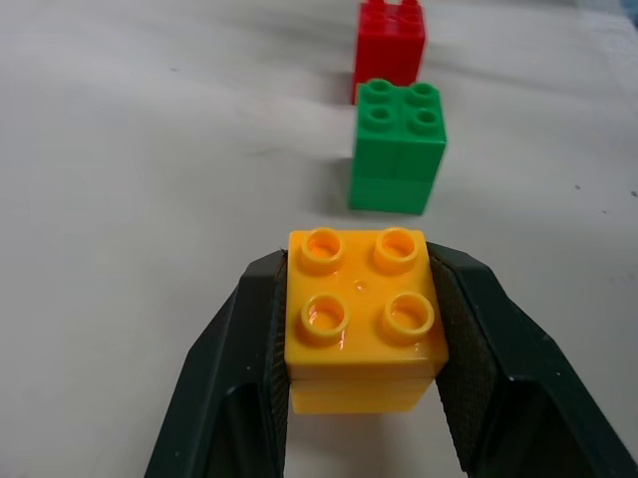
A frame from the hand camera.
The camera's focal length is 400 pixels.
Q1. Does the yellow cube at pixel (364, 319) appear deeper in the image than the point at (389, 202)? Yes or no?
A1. No

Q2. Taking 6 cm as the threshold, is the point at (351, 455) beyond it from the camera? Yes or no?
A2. Yes

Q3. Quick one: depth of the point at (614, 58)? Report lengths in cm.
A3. Looks like 23.2 cm.

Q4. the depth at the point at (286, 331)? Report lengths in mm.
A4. Its depth is about 78 mm.

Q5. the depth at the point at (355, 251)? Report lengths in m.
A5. Close to 0.090 m.

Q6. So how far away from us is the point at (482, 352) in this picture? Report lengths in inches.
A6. 2.4 in.

